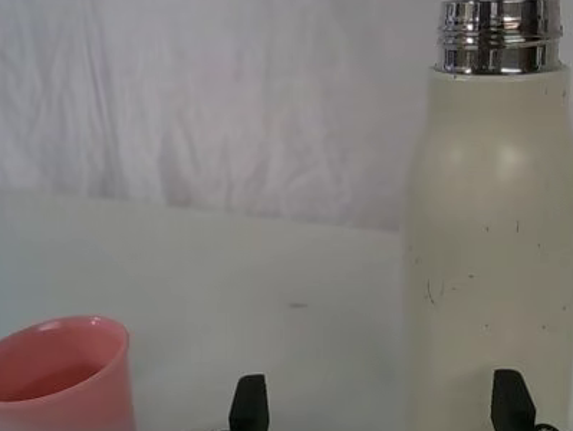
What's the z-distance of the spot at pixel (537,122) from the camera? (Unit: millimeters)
150 mm
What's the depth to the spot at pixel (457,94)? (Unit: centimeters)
15.6 cm
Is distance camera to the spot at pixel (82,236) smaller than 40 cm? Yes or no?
No
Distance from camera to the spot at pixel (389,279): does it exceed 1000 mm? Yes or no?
No
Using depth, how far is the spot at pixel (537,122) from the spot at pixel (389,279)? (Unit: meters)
0.355 m
